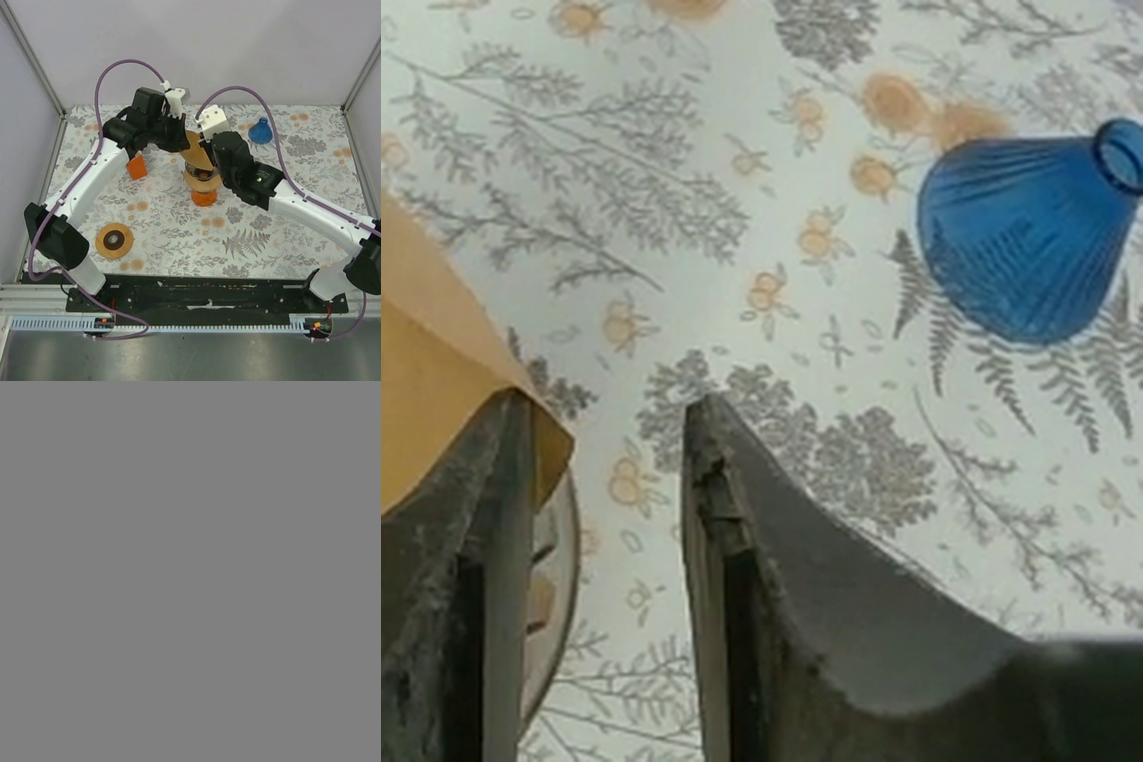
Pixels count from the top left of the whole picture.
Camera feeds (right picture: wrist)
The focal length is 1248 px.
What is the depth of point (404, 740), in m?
0.063
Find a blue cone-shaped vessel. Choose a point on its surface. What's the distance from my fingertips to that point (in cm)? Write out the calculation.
Where the fingertips would meet: at (605, 425), depth ≈ 14.9 cm
Blue cone-shaped vessel: at (1026, 236), depth ≈ 49.2 cm
Ahead = object depth - fingertip depth = 49.2 - 14.9 = 34.3 cm
Right of the fingertips ≈ 16.2 cm
Down from the fingertips ≈ -3.4 cm
Distance = √(ahead² + right² + down²) = √(34.3² + 16.2² + (-3.4)²) = 38.1 cm
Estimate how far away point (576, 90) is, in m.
0.497
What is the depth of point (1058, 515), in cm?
49.1
